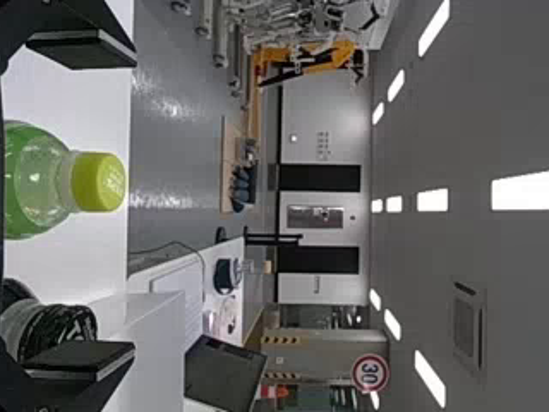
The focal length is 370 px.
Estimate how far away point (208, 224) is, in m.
2.986
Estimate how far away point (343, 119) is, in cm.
605.0
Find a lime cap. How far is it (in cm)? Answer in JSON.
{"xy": [100, 181], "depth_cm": 17.3}
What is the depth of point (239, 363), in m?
1.014
